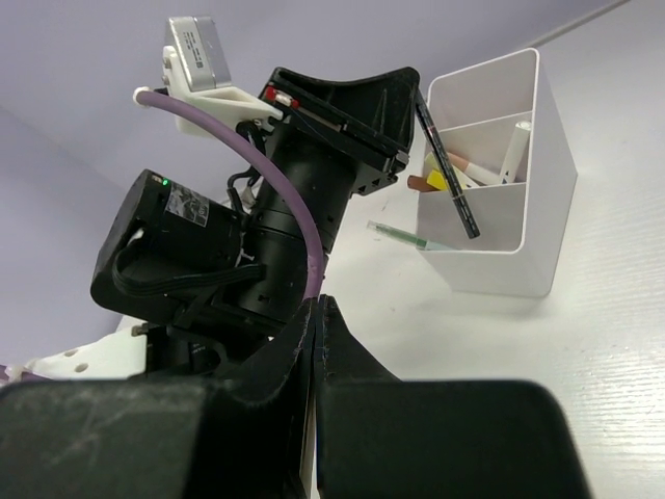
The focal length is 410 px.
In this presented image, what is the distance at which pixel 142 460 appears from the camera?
3.0 centimetres

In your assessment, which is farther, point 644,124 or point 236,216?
point 644,124

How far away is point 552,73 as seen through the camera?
476 mm

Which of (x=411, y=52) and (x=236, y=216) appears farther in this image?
(x=411, y=52)

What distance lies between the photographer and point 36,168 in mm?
817

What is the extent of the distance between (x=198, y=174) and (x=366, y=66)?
439mm

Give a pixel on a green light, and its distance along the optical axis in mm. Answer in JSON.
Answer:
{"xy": [165, 181], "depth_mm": 204}

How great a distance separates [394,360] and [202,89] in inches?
11.33

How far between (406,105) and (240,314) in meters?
0.177

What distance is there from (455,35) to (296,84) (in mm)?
428

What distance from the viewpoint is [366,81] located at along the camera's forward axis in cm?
26.6

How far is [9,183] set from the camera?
0.774 meters

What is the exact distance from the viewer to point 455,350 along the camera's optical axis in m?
0.358

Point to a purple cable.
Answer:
(311, 238)

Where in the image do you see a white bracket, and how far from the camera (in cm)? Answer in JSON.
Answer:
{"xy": [212, 99], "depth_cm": 21.6}

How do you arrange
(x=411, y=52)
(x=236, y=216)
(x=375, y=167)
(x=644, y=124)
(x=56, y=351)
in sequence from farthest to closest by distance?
(x=56, y=351), (x=411, y=52), (x=644, y=124), (x=375, y=167), (x=236, y=216)

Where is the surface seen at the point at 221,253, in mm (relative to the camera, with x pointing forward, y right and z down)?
(214, -59, 0)

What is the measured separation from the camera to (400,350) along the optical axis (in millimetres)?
393

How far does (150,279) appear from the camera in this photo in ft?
0.655

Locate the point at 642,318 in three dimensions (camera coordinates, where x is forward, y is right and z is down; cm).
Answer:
(28.4, 21.6, 4.6)
